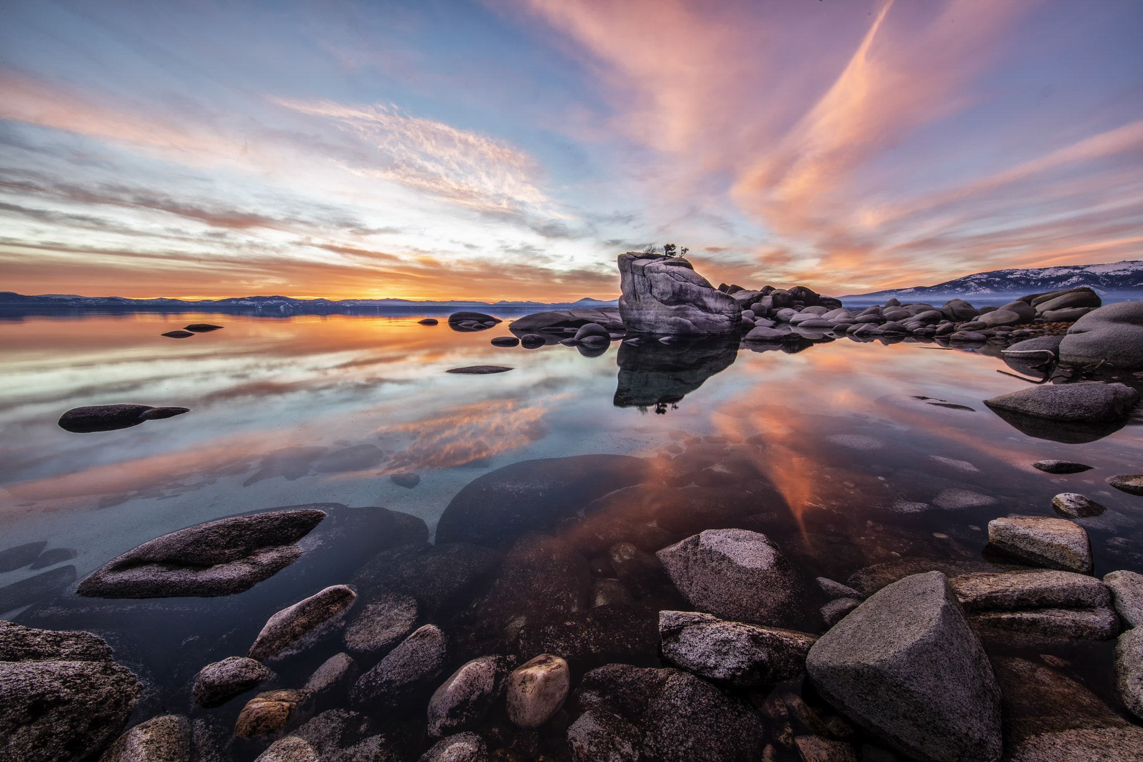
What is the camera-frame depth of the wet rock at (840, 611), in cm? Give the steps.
Edge pixels: (826, 624), (859, 599)
Actual size across the view ~ 34.1 cm
Size in the image = sqrt((859 - 826)**2 + (624 - 599)**2) = 41 px
Focal length ~ 360 px
Distance = focal length * actual size / size in the image = 360 * 34.1 / 41 = 299.4 cm
